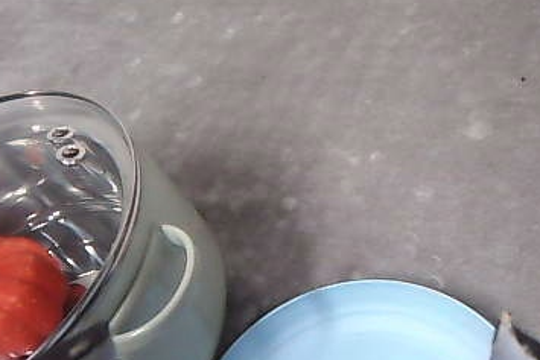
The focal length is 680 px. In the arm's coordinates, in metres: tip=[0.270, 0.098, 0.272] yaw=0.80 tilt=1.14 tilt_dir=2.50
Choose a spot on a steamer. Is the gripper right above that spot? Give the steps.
Steamer: at (187, 303)
Spot straight below the gripper: below the picture
Offset right in the picture ≈ -0.099 m
Offset up in the picture ≈ 0.123 m
Picture right, in the arm's axes = (cos(yaw), sin(yaw)) = (cos(0.80), sin(0.80)) = (0.697, 0.717)
Picture up, in the arm's axes = (-sin(yaw), cos(yaw)) = (-0.717, 0.697)
Move = offset right × picture right + offset up × picture up = -0.099 × (0.697, 0.717) + 0.123 × (-0.717, 0.697) = (-0.157, 0.015) m
Target = tip + move = (0.270, 0.098) + (-0.157, 0.015) = (0.113, 0.113) m
Distance to move = √((-0.157)² + 0.015²) = 0.158 m
Lined up (within 0.02 m)? 0.158 ≥ 0.02, so no
